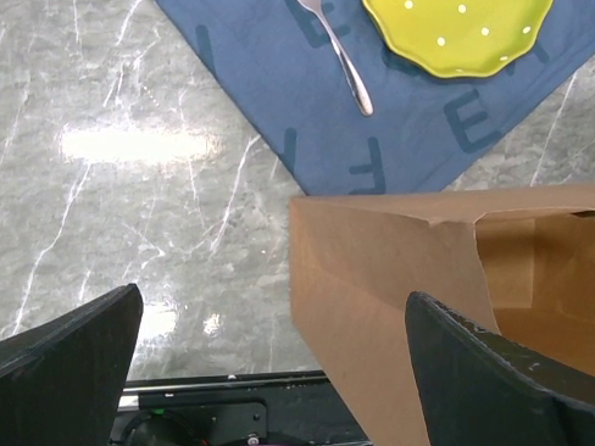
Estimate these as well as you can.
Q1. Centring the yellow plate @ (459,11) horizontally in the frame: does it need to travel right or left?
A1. Left

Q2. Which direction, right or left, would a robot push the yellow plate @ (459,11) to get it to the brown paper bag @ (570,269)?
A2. Right

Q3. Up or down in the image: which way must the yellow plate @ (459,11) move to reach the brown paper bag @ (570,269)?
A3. Down

